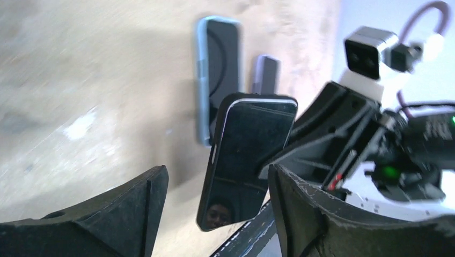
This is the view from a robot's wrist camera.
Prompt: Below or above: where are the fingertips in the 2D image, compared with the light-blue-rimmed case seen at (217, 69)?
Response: below

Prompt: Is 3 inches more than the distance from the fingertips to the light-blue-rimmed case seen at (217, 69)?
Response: no

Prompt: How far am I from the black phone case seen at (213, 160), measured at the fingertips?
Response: approximately 4.4 centimetres

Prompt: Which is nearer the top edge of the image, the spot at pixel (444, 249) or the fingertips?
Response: the fingertips

